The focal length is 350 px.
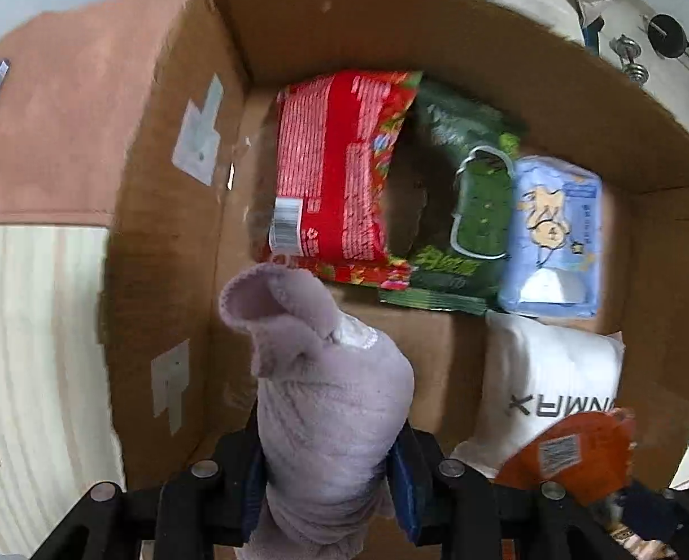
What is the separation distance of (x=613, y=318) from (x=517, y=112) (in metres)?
0.18

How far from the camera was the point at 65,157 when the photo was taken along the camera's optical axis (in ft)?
0.62

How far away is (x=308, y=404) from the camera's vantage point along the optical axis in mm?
72

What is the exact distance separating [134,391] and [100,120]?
204 mm

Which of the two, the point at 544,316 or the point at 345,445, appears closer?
the point at 345,445

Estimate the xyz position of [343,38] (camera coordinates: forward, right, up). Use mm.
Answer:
(144, 1, 122)

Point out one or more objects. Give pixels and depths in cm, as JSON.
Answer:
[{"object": "blue tissue pack", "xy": [554, 233], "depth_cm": 18.0}, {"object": "rolled lilac fleece cloth", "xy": [322, 397], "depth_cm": 7.2}, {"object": "red packet", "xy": [334, 166], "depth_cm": 15.6}, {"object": "white cloth", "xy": [548, 380], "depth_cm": 16.3}, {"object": "pink mat", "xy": [62, 115], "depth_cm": 18.5}, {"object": "green packet", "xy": [475, 199], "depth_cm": 15.5}]

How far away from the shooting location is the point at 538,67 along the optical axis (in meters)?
0.13

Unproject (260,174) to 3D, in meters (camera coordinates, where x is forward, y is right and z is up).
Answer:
(0.192, -0.048, 0.062)

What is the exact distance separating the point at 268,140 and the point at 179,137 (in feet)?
0.23

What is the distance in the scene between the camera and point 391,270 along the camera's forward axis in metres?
0.17

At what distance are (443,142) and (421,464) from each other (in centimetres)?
14.3

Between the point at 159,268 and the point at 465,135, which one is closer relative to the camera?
the point at 159,268

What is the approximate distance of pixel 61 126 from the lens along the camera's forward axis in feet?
0.61

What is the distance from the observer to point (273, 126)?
191mm

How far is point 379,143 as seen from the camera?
0.16 metres

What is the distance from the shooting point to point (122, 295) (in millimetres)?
109

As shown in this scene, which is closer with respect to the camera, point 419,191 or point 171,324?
point 171,324
